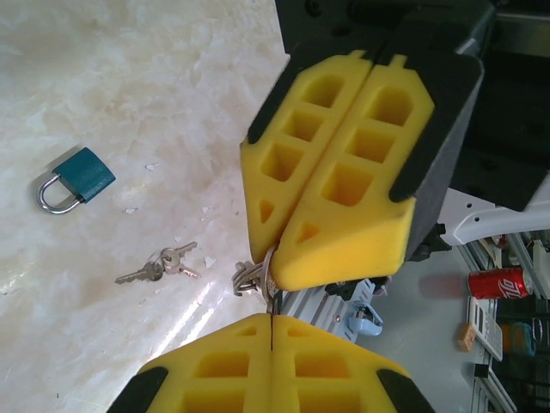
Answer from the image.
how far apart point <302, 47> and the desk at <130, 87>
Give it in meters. 0.299m
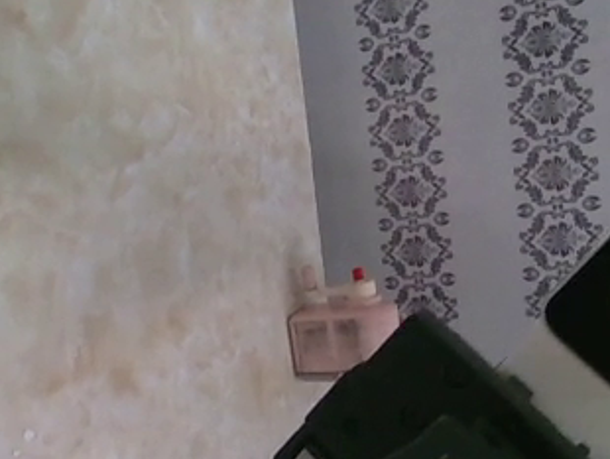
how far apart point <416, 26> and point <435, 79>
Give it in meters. 0.054m
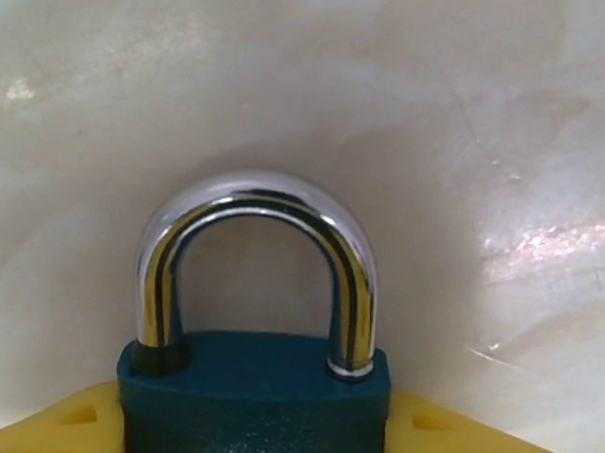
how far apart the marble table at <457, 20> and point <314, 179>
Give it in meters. 0.026m
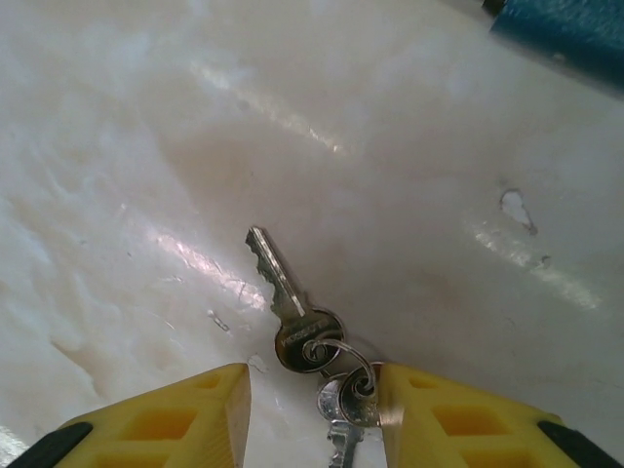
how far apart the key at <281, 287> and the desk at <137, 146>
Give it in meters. 0.058m
